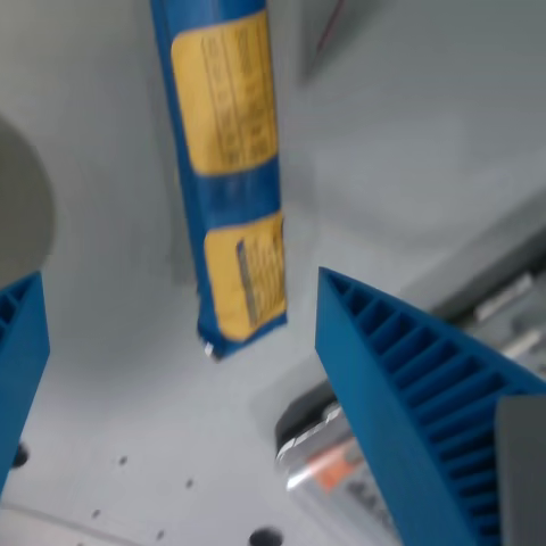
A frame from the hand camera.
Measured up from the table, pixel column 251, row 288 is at 0.028 m.
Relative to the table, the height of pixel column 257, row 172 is 0.029 m.
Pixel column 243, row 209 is 0.030 m above the table.
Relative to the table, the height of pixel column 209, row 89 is 0.030 m.
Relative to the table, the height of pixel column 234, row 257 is 0.029 m.
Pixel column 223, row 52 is 0.032 m above the table.
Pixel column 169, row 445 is 0.000 m above the table.
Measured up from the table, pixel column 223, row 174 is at 0.030 m.
